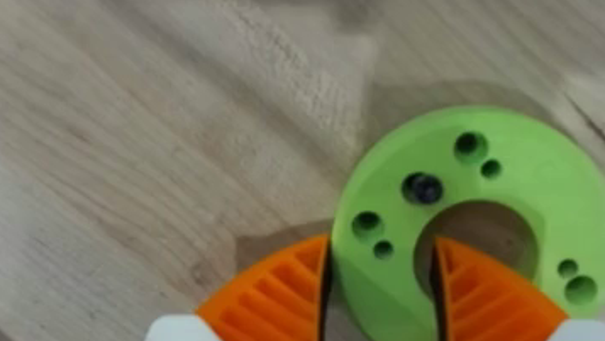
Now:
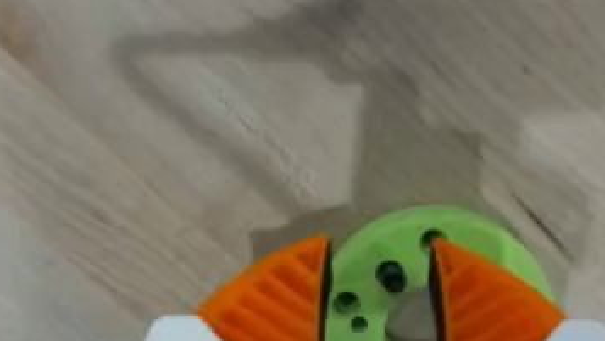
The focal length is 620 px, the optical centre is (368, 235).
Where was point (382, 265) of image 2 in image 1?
[409, 178]
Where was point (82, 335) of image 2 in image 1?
[69, 272]
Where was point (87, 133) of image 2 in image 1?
[56, 33]
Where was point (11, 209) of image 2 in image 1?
out of view
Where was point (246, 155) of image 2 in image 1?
[246, 55]
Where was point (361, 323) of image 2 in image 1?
[386, 248]
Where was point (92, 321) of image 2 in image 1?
[79, 257]
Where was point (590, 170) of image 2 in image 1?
out of view
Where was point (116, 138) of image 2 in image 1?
[90, 38]
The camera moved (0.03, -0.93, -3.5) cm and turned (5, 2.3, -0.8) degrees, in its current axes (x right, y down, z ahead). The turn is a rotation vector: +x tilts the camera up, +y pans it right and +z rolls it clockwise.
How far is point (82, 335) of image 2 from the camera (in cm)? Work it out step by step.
Same point in image 1: (69, 272)
Lens distortion: small
Without the rotation = (69, 272) rotated by (-5, -2.3, 0.8) degrees = (34, 324)
Parallax in x = 34 - 82 = -48 px
Pixels from centre = 34 - 368 = -334 px
Depth = (focal length * move right - pixels from centre * move ahead) / parallax = (620 * 0.03 - (-334) * (-3.5)) / (-48) = (18.6 - 1169) / (-48) = -1150.4 / (-48) = 24.0 cm
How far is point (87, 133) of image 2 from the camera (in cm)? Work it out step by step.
Same point in image 1: (56, 33)
Lens distortion: small
Without the rotation = (56, 33) rotated by (-5, -2.3, 0.8) degrees = (35, 83)
Parallax in x = 35 - 87 = -52 px
Pixels from centre = 35 - 368 = -333 px
Depth = (focal length * move right - pixels from centre * move ahead) / parallax = (620 * 0.03 - (-333) * (-3.5)) / (-52) = (18.6 - 1165.5) / (-52) = -1146.9 / (-52) = 22.1 cm
